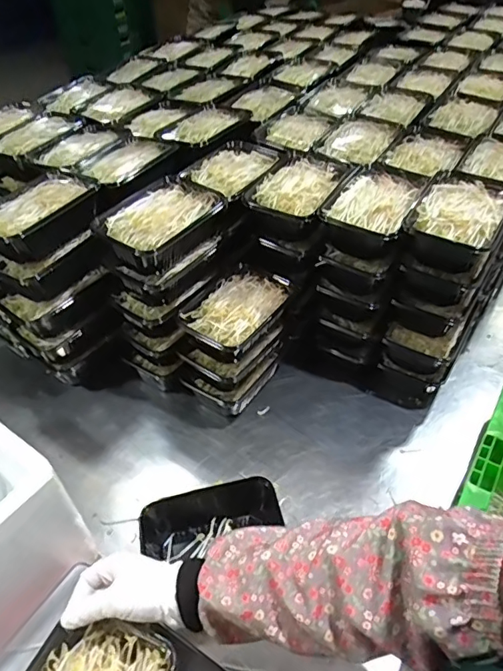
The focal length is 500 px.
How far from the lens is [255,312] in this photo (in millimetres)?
756

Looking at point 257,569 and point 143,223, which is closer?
point 257,569

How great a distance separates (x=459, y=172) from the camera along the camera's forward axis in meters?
0.772

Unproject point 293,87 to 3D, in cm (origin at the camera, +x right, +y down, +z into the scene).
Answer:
(9.0, -52.9, 106.5)

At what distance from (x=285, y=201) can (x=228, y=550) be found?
0.501 metres

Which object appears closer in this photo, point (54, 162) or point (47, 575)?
point (47, 575)

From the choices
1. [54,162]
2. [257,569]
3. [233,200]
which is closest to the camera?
[257,569]

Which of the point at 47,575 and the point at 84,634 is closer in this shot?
the point at 84,634

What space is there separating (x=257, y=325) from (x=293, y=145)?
35.2cm

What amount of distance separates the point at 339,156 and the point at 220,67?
50.1 centimetres

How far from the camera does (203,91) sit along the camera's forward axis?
1071 millimetres

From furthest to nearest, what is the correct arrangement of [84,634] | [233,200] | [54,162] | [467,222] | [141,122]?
[141,122]
[54,162]
[233,200]
[467,222]
[84,634]

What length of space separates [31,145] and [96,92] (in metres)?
0.232

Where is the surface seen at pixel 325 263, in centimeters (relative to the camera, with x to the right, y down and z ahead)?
(11.2, -10.9, 74.9)

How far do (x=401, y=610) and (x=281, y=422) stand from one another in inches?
18.04

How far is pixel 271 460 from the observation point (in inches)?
30.81

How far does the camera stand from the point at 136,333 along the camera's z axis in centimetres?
82.7

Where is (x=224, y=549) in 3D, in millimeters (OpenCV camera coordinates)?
(-25, 200, 467)

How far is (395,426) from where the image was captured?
82.4 centimetres

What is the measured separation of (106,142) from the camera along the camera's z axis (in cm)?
89.5

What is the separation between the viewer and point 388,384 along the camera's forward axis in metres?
0.854

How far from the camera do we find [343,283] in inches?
30.58

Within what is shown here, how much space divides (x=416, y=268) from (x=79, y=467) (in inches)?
23.49
